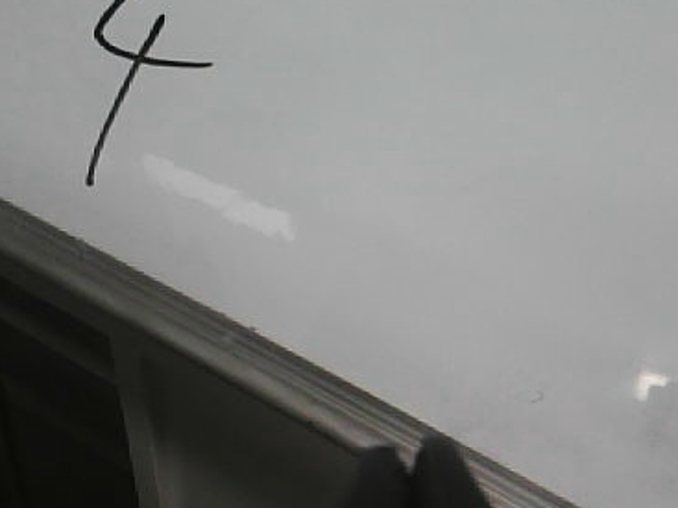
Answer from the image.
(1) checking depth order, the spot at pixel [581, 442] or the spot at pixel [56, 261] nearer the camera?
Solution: It looks like the spot at pixel [581, 442] is nearer.
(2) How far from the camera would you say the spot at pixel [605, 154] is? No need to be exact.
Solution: Depth: 277 mm.
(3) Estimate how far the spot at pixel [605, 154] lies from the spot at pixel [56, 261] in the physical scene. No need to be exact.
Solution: 213 mm
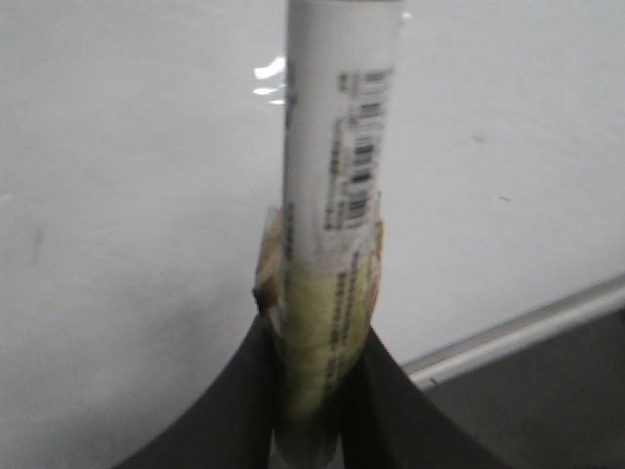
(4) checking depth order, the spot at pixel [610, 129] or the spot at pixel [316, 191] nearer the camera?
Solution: It looks like the spot at pixel [316, 191] is nearer.
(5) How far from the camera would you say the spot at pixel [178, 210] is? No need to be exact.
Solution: Depth: 187 mm.
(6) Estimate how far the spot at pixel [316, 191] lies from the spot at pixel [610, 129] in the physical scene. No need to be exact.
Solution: 204 mm
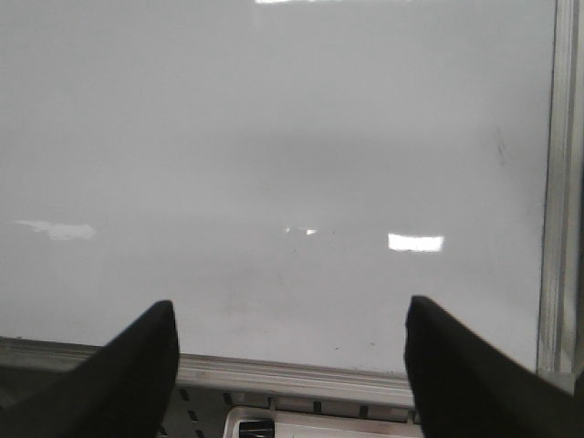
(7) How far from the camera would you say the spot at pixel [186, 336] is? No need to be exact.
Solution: Depth: 286 mm.
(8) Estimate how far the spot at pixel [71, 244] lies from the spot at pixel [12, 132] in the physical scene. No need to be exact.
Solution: 82 mm
